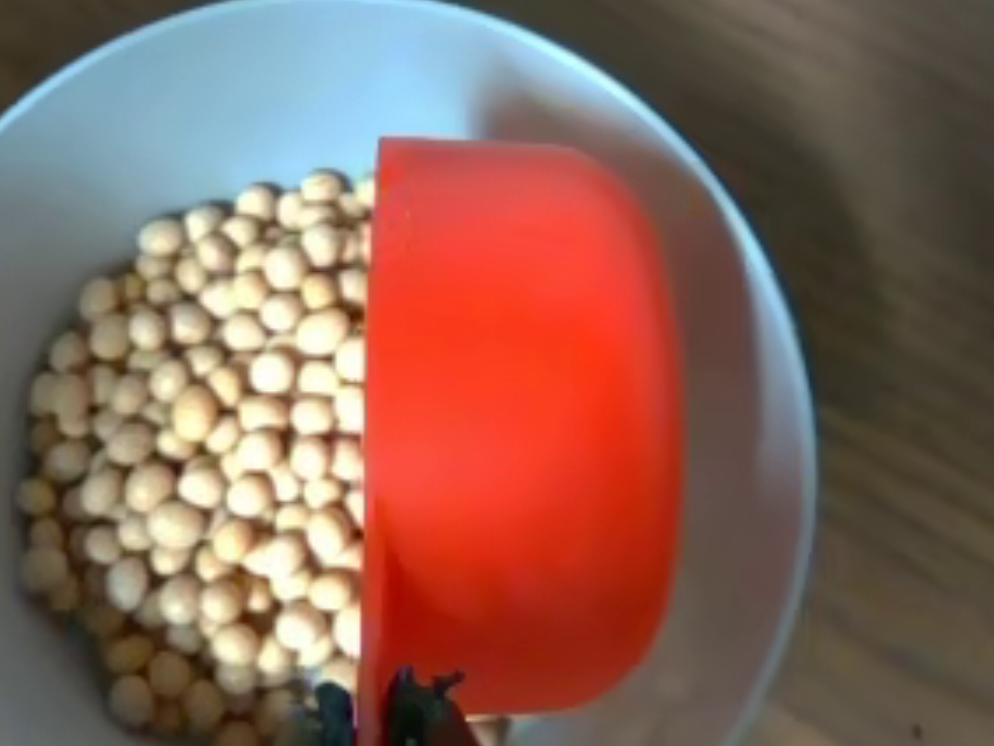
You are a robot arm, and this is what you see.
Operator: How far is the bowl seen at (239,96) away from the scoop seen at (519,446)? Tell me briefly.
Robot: Approximately 3.5 inches.
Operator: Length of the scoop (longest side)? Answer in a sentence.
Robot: I'd guess 2.1 inches.
